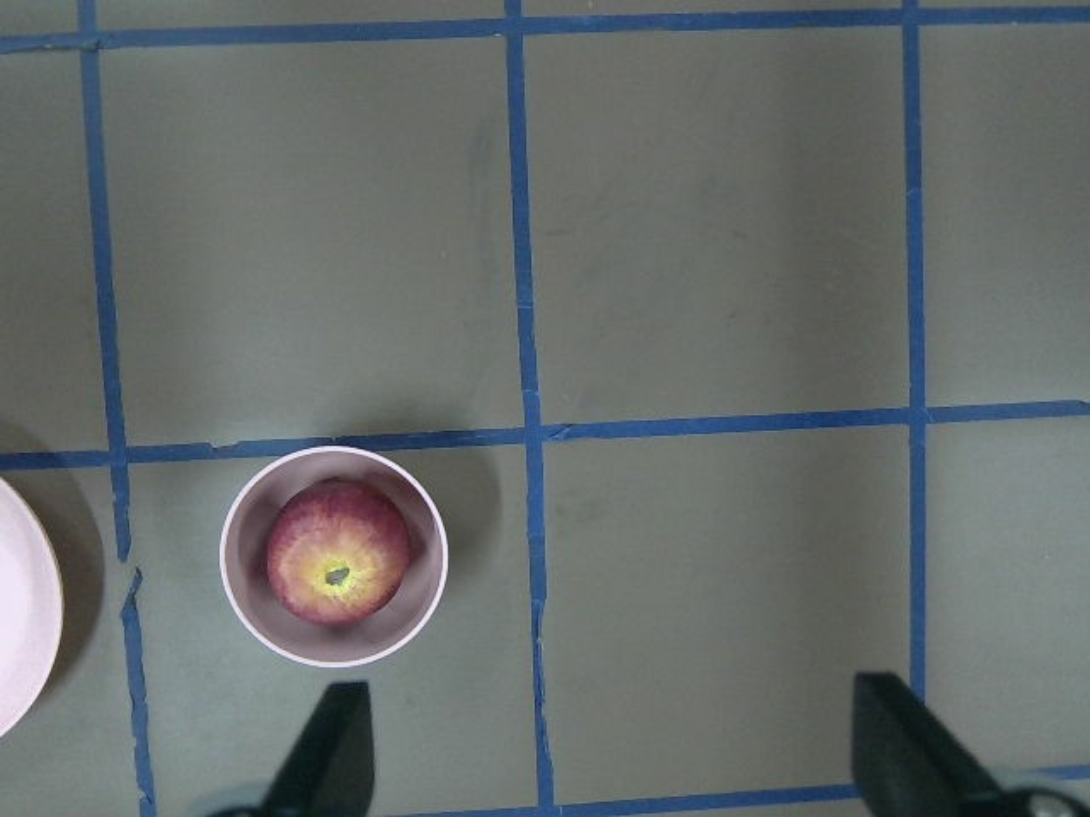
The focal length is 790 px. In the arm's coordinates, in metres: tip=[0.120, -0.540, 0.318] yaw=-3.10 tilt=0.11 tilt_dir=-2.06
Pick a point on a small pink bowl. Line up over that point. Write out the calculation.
Small pink bowl: pixel (315, 645)
Where the gripper would land: (544, 501)
Error right in the picture: about -0.128 m
Error up in the picture: about -0.071 m
Picture right, in the arm's axes = (cos(yaw), sin(yaw)) = (cos(-3.10), sin(-3.10)) = (-0.999, -0.042)
Picture up, in the arm's axes = (-sin(yaw), cos(yaw)) = (0.042, -0.999)
Move = error right * picture right + error up * picture up = -0.128 * (-0.999, -0.042) + (-0.071) * (0.042, -0.999) = (0.125, 0.076) m
New position = tip + move = (0.120, -0.540) + (0.125, 0.076) = (0.245, -0.464) m
Length of the move = sqrt(0.125^2 + 0.076^2) = 0.146 m
Lined up to begin with (within 0.02 m)? 0.146 >= 0.02, so no
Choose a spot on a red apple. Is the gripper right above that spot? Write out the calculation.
Red apple: pixel (338, 540)
Where the gripper would land: (544, 501)
Error right in the picture: about -0.110 m
Error up in the picture: about -0.009 m
Picture right, in the arm's axes = (cos(yaw), sin(yaw)) = (cos(-3.10), sin(-3.10)) = (-0.999, -0.042)
Picture up, in the arm's axes = (-sin(yaw), cos(yaw)) = (0.042, -0.999)
Move = error right * picture right + error up * picture up = -0.110 * (-0.999, -0.042) + (-0.009) * (0.042, -0.999) = (0.110, 0.014) m
New position = tip + move = (0.120, -0.540) + (0.110, 0.014) = (0.230, -0.526) m
Length of the move = sqrt(0.110^2 + 0.014^2) = 0.111 m
Lined up (within 0.02 m)? 0.111 >= 0.02, so no
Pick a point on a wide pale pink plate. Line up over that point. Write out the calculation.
Wide pale pink plate: pixel (31, 603)
Where the gripper would land: (544, 501)
Error right in the picture: about -0.302 m
Error up in the picture: about -0.051 m
Picture right, in the arm's axes = (cos(yaw), sin(yaw)) = (cos(-3.10), sin(-3.10)) = (-0.999, -0.042)
Picture up, in the arm's axes = (-sin(yaw), cos(yaw)) = (0.042, -0.999)
Move = error right * picture right + error up * picture up = -0.302 * (-0.999, -0.042) + (-0.051) * (0.042, -0.999) = (0.300, 0.064) m
New position = tip + move = (0.120, -0.540) + (0.300, 0.064) = (0.420, -0.476) m
Length of the move = sqrt(0.300^2 + 0.064^2) = 0.307 m
Lined up to begin with (within 0.02 m)? 0.307 >= 0.02, so no
